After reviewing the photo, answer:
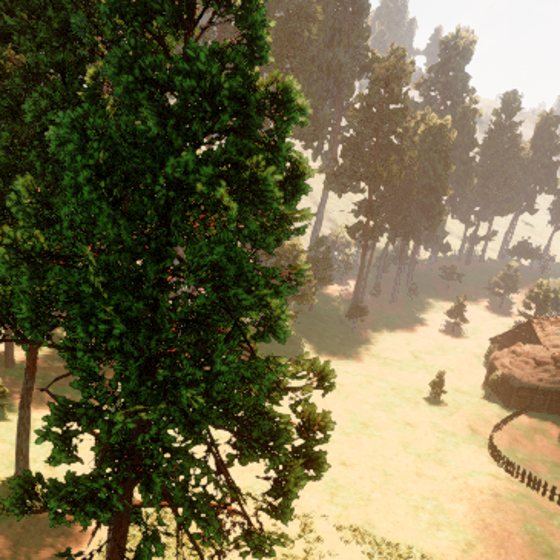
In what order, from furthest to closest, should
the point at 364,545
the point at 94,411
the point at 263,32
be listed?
the point at 364,545 → the point at 94,411 → the point at 263,32

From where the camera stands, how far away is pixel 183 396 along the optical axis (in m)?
9.58

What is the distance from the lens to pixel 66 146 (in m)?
10.8

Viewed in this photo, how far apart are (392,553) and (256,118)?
32.2 metres

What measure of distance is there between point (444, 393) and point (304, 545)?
3033cm

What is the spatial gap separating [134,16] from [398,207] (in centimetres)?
6885

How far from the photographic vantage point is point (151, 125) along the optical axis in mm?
10089

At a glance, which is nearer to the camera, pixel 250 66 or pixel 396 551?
pixel 250 66

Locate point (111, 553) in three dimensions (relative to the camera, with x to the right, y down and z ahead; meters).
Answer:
(-5.92, 9.60, 16.02)

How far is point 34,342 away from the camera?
12.1 m

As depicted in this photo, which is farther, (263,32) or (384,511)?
(384,511)

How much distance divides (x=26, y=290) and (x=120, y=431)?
17.1 ft

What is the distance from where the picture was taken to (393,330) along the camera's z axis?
254ft

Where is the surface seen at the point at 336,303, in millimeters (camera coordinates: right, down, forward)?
(8633, 3954, 81037)

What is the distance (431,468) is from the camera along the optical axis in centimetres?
4443

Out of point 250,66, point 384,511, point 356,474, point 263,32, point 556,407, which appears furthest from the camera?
point 556,407

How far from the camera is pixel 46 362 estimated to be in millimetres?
49728

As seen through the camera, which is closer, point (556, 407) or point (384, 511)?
point (384, 511)

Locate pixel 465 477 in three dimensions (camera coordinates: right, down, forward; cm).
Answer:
(1521, 1670, 4275)

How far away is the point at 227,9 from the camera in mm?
11271

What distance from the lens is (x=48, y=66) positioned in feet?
53.9

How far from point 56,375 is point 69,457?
4275cm

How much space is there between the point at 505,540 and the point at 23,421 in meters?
34.0
